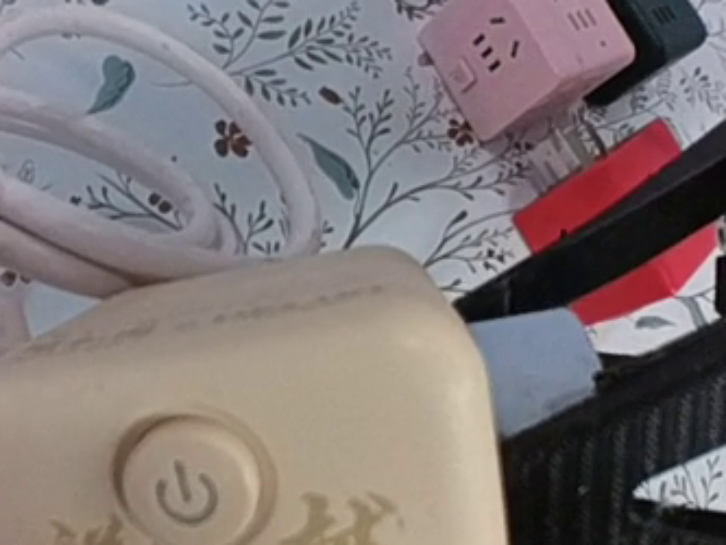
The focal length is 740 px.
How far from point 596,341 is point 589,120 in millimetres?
115

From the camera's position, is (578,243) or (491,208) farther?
(491,208)

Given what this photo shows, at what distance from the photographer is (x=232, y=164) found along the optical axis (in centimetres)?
26.9

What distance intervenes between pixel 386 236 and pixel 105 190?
10.8 cm

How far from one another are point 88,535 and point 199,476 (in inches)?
0.55

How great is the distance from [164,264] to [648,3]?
298mm

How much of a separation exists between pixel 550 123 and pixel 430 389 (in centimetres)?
30.4

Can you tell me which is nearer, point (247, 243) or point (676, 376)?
point (676, 376)

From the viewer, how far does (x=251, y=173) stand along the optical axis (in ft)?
0.889

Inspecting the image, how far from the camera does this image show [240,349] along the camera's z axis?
0.065 meters

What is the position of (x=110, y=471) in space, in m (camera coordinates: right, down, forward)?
(-0.023, 0.019, 0.064)

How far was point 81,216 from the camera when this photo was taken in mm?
110

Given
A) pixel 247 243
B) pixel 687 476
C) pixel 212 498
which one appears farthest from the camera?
pixel 687 476

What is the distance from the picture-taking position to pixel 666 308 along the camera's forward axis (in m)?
0.350

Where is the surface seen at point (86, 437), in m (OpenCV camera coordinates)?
(-0.025, 0.015, 0.064)

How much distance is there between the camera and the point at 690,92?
416mm

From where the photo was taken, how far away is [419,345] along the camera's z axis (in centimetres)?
6.5

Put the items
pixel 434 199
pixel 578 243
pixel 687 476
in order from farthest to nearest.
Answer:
1. pixel 687 476
2. pixel 434 199
3. pixel 578 243

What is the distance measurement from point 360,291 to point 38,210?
62 mm

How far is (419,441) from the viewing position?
65mm

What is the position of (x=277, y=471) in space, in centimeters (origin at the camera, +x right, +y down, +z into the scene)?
(-0.7, 1.8, 6.5)

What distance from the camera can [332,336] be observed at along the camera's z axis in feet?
0.213
